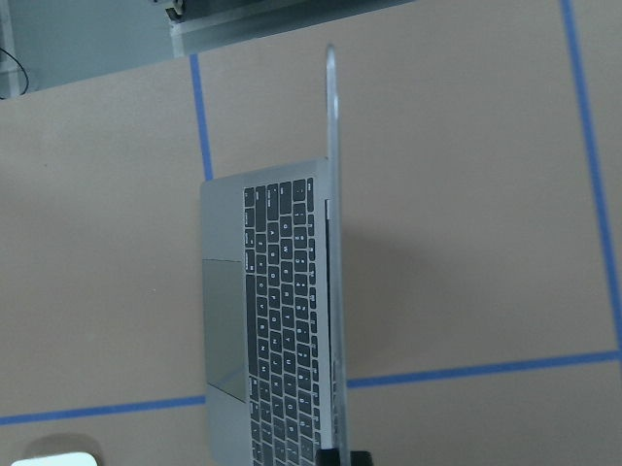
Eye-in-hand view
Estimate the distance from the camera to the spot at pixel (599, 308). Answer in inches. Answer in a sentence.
It's about 16.3 inches away.
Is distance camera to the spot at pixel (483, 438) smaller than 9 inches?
No
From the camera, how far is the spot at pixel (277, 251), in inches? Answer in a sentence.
I'd estimate 13.3 inches.
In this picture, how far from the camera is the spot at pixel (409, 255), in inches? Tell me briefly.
Maybe 17.7 inches.
